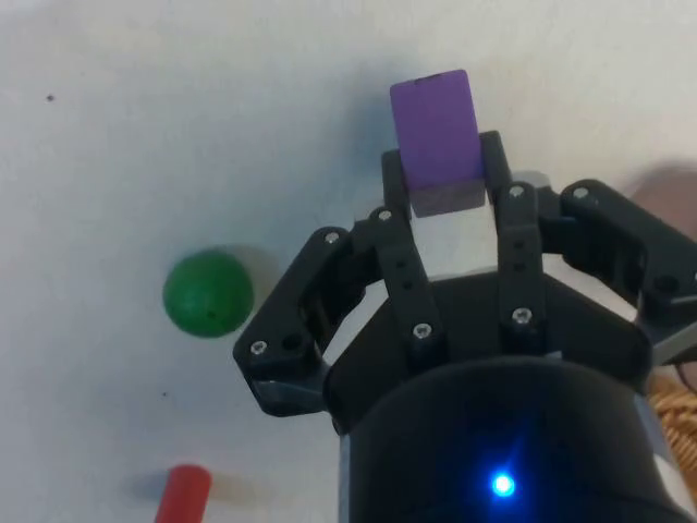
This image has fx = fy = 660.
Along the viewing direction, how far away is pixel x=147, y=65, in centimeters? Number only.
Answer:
28.5
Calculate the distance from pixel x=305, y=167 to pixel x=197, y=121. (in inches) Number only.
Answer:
2.1
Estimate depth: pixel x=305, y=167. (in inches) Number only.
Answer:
12.3
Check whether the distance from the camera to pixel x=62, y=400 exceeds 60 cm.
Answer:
no
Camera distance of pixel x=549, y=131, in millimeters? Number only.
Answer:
299
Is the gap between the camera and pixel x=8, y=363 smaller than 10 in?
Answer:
no
